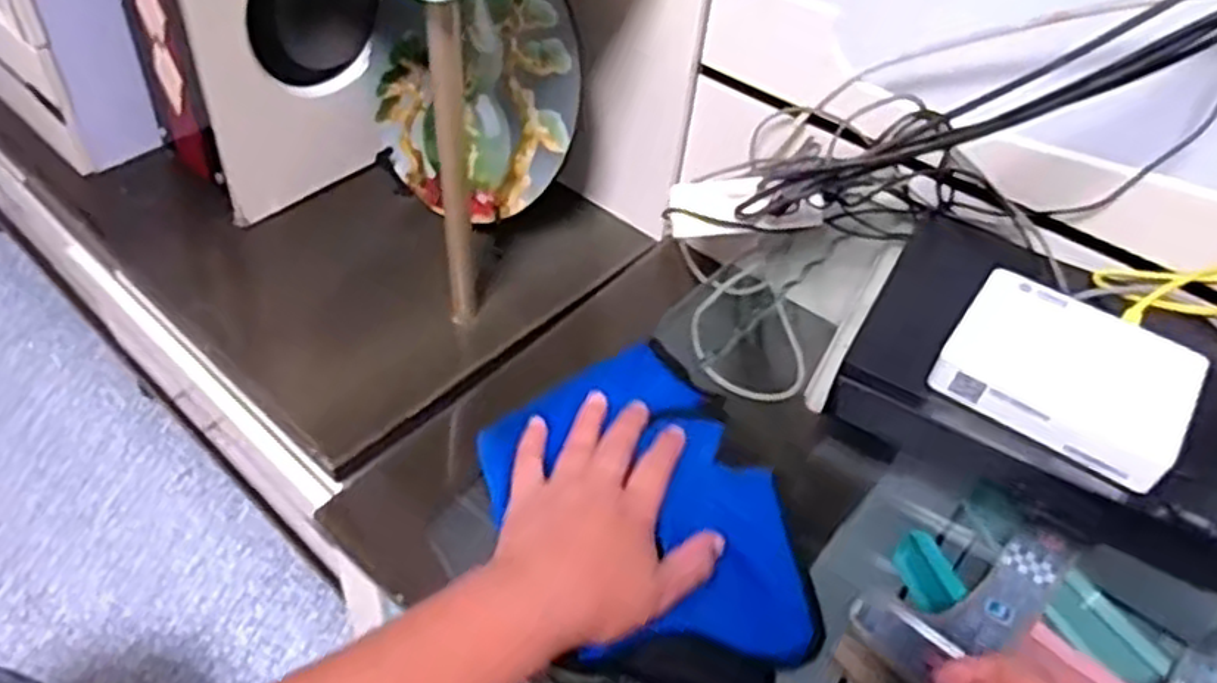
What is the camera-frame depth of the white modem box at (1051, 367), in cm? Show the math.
Edge pixels: (958, 320), (1187, 434)
True span across the view ≈ 16.5 cm
Apparent span = √((1187 - 958)² + (434 - 320)²) = 256 px
Focal length ≈ 890 px
Depth = focal length × true span / apparent span = 890 × 16.5 / 256 = 57.4 cm
